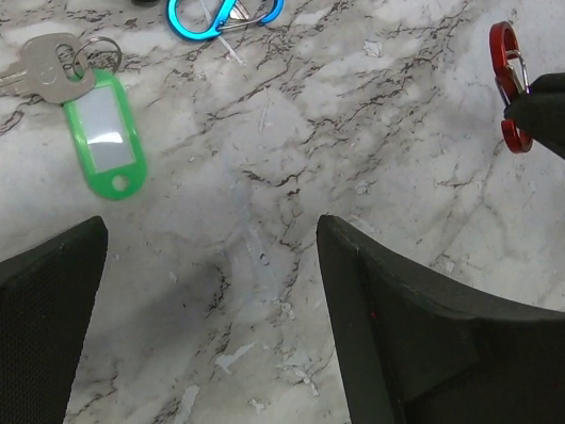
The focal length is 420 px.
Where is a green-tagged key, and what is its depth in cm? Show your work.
Location: (101, 117)
Opposite edges: (92, 90), (123, 197)
Size in pixels = sqrt((123 - 92)^2 + (197 - 90)^2) = 111 px
Physical size: about 4.1 cm
Distance from the camera = focal length * physical size / size in pixels = 420 * 4.1 / 111 = 15.5 cm
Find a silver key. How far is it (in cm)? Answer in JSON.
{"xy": [39, 75], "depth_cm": 14.5}
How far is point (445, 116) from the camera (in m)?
0.22
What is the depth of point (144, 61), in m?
0.16
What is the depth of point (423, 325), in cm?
6.9
